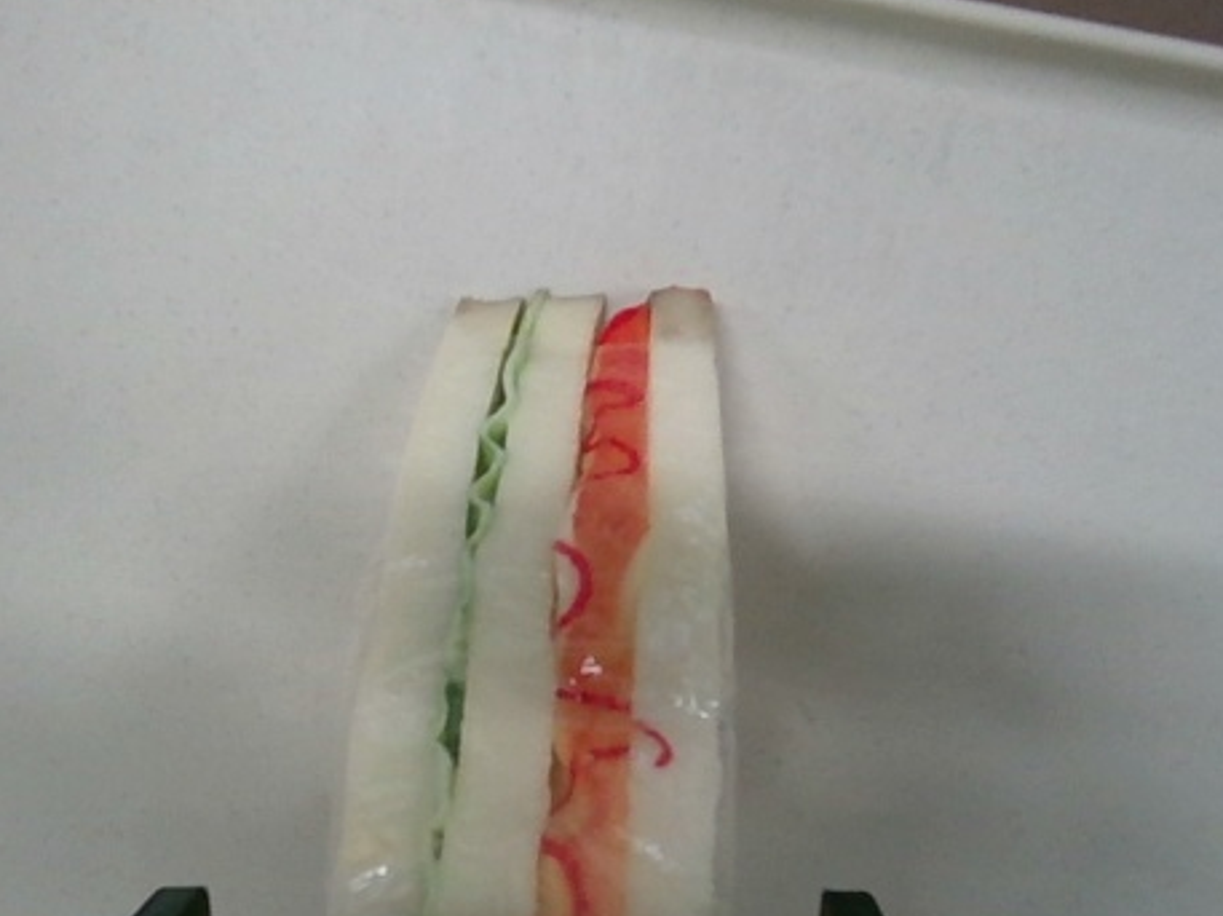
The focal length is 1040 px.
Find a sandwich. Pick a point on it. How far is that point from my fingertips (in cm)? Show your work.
Where the fingertips would meet: pixel (524, 906), depth ≈ 16.3 cm
Sandwich: pixel (541, 775), depth ≈ 12.8 cm
Ahead = object depth - fingertip depth = 12.8 - 16.3 = -3.5 cm
Right of the fingertips ≈ 0.5 cm
Down from the fingertips ≈ -2.8 cm
Distance = sqrt(ahead^2 + right^2 + down^2) = sqrt((-3.5)^2 + 0.5^2 + (-2.8)^2) = 4.5 cm
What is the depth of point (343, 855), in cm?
12.5
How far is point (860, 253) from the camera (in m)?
0.187
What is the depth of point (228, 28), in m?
0.183
